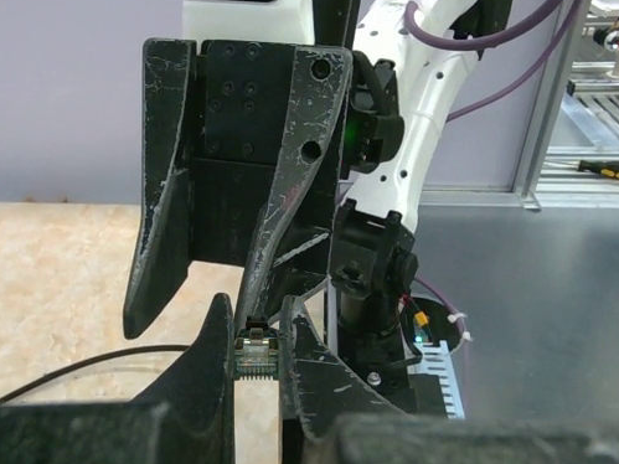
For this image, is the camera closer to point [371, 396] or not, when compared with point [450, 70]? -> Yes
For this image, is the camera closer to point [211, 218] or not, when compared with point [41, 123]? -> Yes
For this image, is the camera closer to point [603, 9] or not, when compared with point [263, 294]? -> No
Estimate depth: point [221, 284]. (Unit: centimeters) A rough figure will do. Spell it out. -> Sixty-seven centimetres
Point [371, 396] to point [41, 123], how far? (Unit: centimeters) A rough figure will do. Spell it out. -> Eighty-eight centimetres
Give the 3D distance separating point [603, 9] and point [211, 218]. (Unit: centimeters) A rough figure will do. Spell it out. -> One hundred twenty centimetres
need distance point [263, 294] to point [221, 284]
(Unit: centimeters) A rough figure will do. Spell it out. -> Forty-nine centimetres
